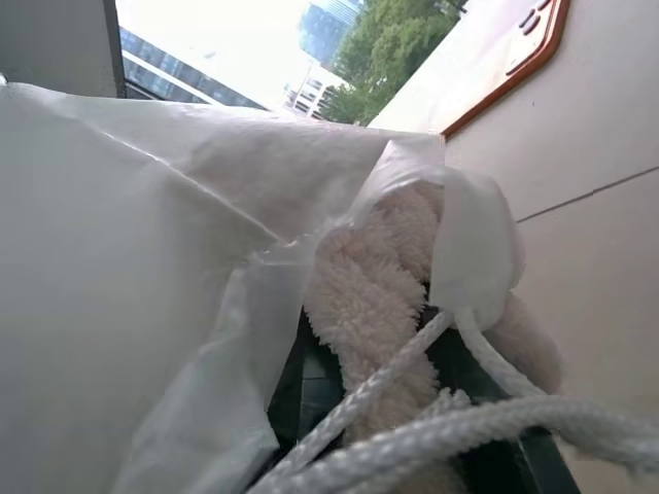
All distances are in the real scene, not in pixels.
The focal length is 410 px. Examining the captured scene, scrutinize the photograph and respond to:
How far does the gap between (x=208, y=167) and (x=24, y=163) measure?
92 millimetres

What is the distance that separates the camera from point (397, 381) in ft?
0.21

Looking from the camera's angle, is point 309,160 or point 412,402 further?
point 309,160

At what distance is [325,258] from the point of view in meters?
0.07

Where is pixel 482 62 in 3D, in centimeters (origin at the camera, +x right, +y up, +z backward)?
(20.3, 23.7, -51.7)

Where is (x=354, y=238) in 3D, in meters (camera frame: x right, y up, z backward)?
(0.006, 0.002, -0.076)

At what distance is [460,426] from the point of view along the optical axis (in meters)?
0.06

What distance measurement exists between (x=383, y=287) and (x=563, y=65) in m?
0.39

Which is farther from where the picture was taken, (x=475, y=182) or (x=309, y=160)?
(x=309, y=160)

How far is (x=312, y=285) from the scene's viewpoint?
72 millimetres

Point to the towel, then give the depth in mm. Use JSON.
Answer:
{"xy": [366, 298], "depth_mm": 69}

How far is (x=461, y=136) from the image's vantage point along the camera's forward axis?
49.0cm

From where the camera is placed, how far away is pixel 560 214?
26.3cm

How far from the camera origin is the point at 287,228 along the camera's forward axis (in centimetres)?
10.1

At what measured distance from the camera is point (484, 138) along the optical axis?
1.406ft

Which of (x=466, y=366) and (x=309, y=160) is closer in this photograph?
(x=466, y=366)

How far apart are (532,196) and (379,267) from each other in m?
0.28

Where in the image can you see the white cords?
[412,431]
